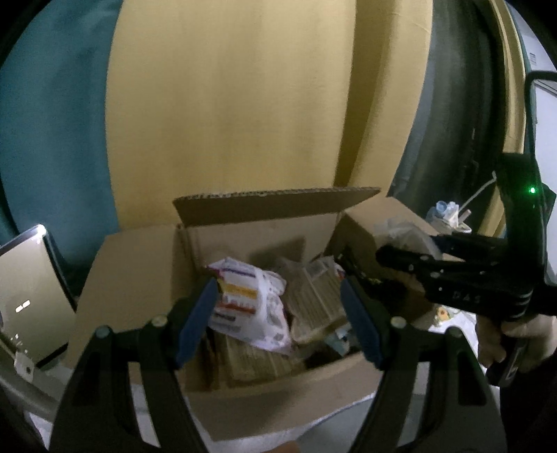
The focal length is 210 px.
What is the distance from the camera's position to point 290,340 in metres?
0.202

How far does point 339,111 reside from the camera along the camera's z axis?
279 mm

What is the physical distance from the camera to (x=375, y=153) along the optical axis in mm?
297

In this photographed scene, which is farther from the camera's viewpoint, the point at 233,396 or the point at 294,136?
the point at 294,136

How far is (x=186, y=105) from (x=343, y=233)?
1.019 ft

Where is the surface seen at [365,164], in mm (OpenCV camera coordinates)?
(140, -96, 309)

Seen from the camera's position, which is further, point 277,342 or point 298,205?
point 298,205

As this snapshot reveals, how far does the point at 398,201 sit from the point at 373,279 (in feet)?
0.549

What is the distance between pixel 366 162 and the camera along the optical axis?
1.007ft

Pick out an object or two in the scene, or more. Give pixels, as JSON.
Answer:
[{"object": "open cardboard box", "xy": [265, 411]}]

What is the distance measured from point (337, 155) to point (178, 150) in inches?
9.53

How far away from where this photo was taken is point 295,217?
1.110 ft

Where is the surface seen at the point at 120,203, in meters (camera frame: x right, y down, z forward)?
(-0.200, -0.028, 0.219)

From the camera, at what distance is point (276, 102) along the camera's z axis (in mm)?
228

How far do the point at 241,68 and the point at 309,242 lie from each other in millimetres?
293

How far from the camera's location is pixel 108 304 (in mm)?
143

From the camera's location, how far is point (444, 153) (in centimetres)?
65.7

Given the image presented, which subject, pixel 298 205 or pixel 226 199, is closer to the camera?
pixel 226 199
